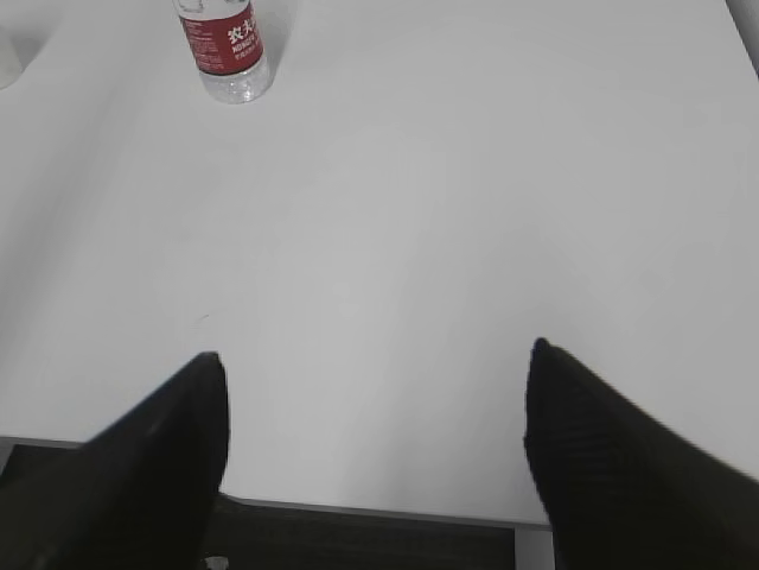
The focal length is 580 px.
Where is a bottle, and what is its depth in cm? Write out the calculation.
Location: (222, 35)
Edge pixels: (195, 55), (259, 35)
Apparent span = √((259 - 195)² + (55 - 35)²) = 67 px
Real span ≈ 5.9 cm
Depth = focal length · real span / apparent span = 580 · 5.9 / 67 = 51.1 cm
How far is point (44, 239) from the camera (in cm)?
47.3
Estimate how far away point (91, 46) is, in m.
0.625
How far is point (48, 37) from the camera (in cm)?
64.0
